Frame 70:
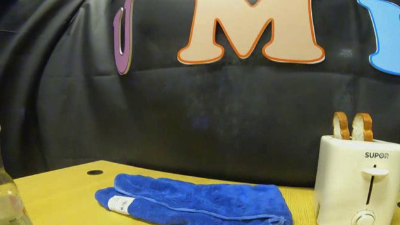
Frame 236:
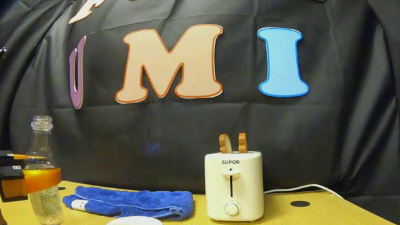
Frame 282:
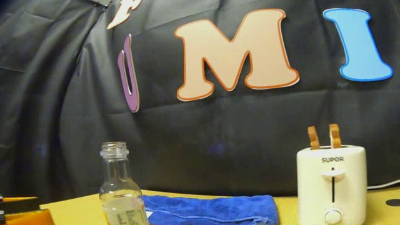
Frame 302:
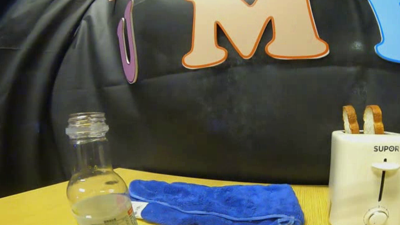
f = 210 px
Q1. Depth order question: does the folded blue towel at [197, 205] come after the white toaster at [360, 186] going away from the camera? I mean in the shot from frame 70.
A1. Yes

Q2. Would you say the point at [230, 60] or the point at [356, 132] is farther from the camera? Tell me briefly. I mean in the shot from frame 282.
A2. Farther: the point at [230, 60]

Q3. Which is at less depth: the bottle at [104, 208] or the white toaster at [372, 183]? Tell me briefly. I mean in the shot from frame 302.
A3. Closer: the bottle

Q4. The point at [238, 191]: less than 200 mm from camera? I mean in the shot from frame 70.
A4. No

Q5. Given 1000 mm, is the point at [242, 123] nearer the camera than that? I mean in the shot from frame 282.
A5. Yes

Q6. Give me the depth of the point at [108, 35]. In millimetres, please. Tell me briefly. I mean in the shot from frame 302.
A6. Approximately 722 mm.

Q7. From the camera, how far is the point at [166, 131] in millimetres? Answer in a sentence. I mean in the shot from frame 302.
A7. It's about 626 mm away.

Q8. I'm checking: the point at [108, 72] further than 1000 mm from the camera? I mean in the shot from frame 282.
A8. No

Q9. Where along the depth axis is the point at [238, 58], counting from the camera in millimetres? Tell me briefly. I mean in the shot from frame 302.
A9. Maybe 505 mm.

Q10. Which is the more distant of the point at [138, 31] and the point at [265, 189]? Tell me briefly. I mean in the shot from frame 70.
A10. The point at [138, 31], I'd say.

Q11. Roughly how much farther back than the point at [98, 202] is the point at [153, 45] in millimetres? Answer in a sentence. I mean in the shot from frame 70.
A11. That's about 238 mm.

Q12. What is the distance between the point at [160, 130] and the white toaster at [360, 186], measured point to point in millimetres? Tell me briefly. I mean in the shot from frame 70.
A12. Close to 539 mm.

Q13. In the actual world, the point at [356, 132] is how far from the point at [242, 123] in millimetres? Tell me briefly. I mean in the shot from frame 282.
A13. Best guess: 341 mm.

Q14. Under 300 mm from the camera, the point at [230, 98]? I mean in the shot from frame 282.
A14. No

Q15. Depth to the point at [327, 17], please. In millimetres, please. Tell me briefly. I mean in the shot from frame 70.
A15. Depth: 417 mm.

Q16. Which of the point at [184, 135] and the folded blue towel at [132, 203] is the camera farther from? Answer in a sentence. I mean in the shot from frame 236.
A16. My answer is the point at [184, 135].

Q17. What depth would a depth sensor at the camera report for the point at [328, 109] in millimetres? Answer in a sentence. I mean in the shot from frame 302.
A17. The point at [328, 109] sits about 407 mm away.

